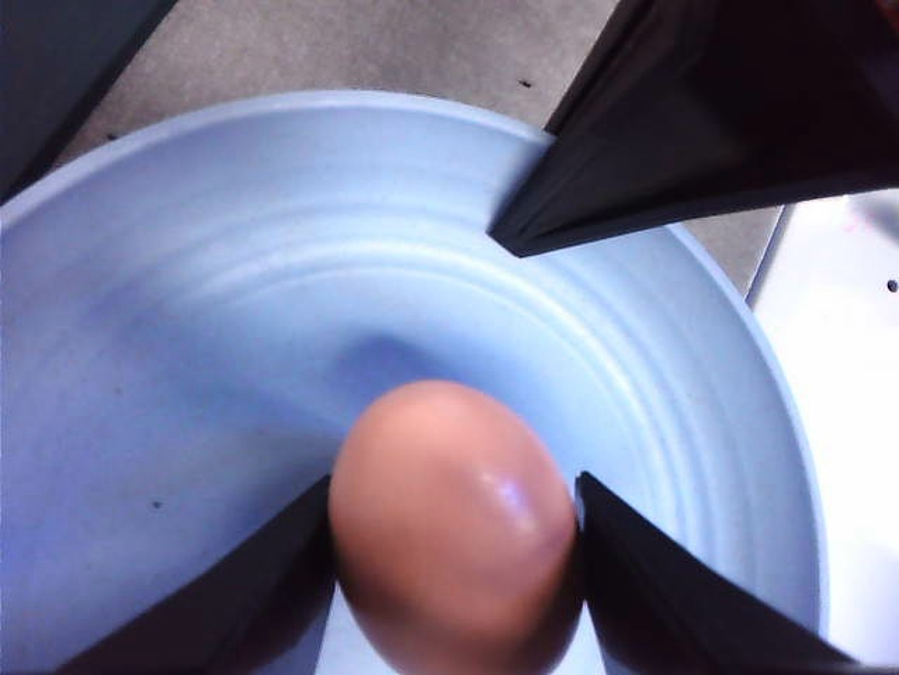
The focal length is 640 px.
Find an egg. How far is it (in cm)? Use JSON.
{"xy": [451, 506], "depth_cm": 9.6}
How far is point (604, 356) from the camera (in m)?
0.166
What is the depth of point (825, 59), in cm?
7.5
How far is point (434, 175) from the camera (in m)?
0.136
